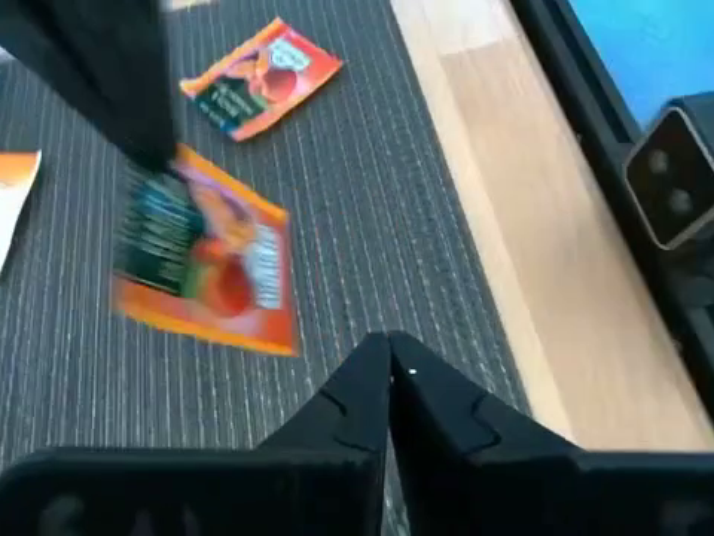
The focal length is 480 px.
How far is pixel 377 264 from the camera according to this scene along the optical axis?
233mm

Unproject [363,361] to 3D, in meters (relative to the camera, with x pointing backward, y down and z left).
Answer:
(-0.088, 0.017, -0.001)

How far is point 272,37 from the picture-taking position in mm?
296

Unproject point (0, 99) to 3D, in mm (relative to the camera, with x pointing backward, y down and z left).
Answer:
(-316, -114, 240)

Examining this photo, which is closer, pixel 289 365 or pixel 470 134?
pixel 289 365

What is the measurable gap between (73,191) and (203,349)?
0.436 ft

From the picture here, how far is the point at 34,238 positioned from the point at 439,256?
0.733ft

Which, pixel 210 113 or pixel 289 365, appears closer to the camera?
pixel 289 365

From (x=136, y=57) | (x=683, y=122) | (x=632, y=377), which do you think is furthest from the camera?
(x=632, y=377)

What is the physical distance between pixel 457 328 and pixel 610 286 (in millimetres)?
71

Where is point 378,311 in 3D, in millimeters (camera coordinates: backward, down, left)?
(-224, 20, -10)

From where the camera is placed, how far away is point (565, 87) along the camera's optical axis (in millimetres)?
258

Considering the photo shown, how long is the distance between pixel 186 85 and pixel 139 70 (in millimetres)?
162

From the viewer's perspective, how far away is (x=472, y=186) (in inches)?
9.62

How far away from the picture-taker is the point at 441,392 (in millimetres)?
76

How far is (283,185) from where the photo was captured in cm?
25.8

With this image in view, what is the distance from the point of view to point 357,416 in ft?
0.220

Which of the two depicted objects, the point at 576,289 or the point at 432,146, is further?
the point at 432,146

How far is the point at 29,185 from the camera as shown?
0.272 metres

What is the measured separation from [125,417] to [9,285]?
10.8 centimetres

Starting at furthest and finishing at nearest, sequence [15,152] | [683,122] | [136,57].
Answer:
[15,152] > [683,122] > [136,57]

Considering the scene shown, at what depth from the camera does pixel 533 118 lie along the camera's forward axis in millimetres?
256

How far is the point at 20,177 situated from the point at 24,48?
6.86 inches
